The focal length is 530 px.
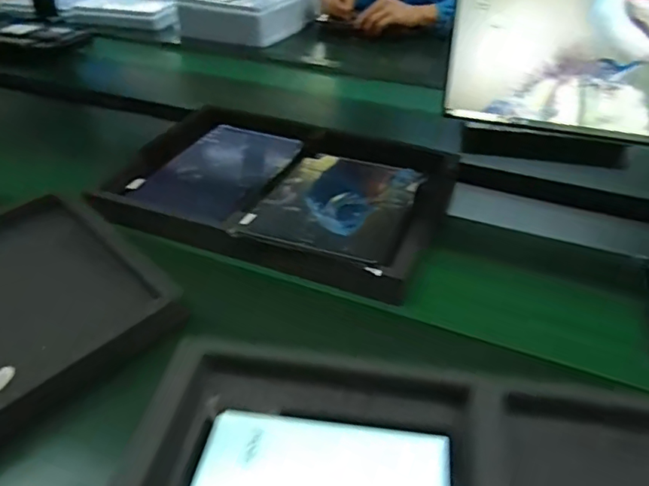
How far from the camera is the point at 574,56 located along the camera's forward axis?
0.612 meters

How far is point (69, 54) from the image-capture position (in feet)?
4.004

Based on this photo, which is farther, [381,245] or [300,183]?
[300,183]

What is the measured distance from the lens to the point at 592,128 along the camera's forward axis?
65.2cm

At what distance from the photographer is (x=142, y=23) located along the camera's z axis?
1.298m

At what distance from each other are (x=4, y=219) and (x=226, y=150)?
0.300m

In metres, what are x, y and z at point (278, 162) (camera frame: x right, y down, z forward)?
(-0.066, -0.116, 0.754)

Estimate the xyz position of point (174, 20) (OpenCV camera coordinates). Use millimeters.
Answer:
(-366, -542, 1282)

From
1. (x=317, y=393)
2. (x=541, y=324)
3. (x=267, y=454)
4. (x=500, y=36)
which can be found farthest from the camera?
(x=500, y=36)

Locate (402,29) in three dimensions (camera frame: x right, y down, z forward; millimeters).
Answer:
(183, -501, 1237)

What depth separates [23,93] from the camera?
1212mm

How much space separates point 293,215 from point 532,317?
11.42 inches

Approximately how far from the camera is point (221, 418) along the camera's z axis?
1.152ft

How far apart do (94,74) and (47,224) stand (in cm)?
78.0

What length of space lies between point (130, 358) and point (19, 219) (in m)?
0.262

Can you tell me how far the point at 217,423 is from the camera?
35.0 centimetres

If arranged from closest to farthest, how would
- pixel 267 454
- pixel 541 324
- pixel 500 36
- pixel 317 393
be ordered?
pixel 267 454 → pixel 317 393 → pixel 541 324 → pixel 500 36

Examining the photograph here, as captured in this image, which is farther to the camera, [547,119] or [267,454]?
[547,119]

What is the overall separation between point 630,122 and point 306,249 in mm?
418

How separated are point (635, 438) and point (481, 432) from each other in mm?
98

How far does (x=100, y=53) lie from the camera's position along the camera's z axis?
1245mm

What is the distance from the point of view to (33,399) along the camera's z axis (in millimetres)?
452

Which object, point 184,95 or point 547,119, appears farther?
point 184,95
